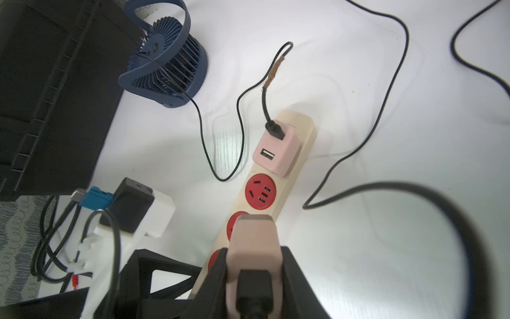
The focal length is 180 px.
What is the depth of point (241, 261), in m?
0.075
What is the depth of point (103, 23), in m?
0.363
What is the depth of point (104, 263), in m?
0.144
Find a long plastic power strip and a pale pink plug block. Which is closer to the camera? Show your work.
Long plastic power strip: pixel (305, 132), depth ≈ 21.0 cm
Pale pink plug block: pixel (275, 153), depth ≈ 16.3 cm
Depths: 16.3 < 21.0
Closer: pale pink plug block
